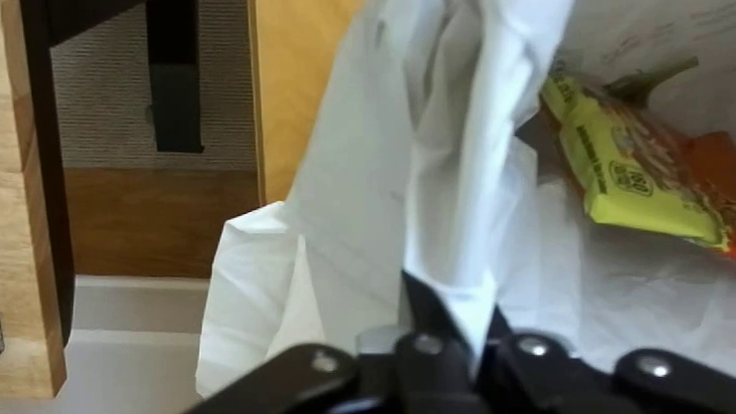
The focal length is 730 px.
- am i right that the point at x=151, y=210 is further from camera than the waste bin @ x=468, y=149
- yes
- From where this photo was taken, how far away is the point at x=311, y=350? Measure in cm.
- It's about 12.1 cm away.
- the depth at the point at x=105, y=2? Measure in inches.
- Depth: 26.3 in.
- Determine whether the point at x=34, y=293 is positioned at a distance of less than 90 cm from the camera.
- yes
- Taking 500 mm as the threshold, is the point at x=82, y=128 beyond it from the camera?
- yes
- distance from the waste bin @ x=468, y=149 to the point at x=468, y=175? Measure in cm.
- About 0.5 cm, straight-line.
